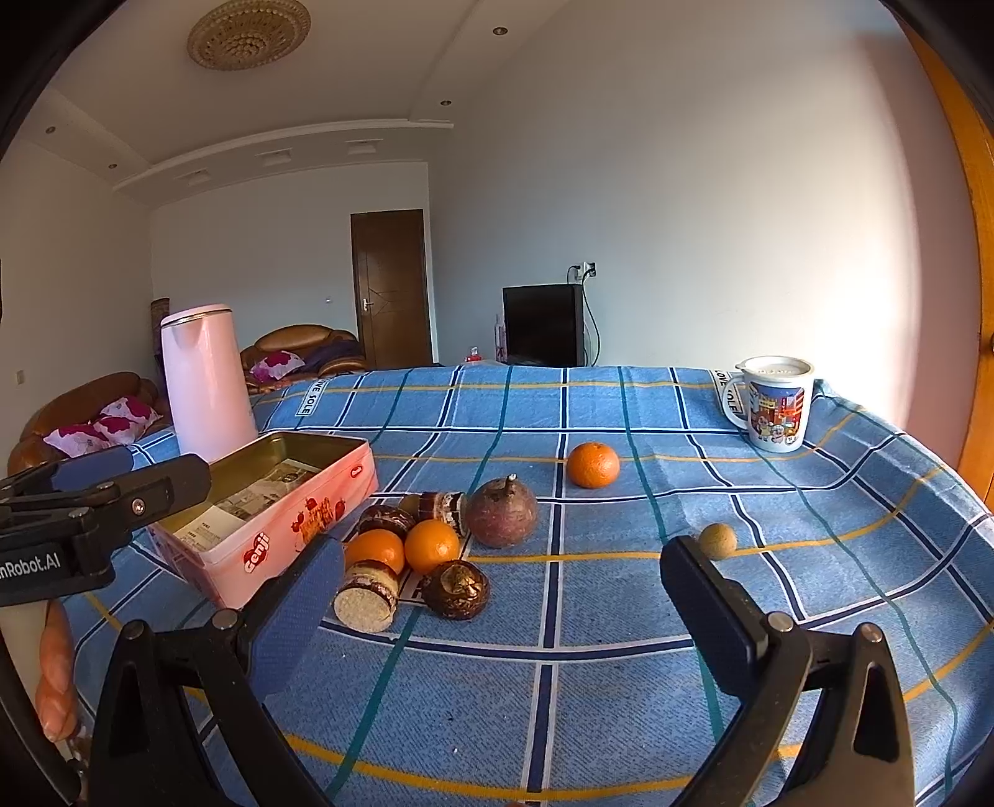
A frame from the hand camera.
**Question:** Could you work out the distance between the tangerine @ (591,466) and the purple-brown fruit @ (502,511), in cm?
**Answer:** 11.2 cm

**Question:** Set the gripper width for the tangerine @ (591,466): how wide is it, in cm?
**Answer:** 4.7 cm

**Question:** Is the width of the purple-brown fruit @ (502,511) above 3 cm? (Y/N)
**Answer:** Y

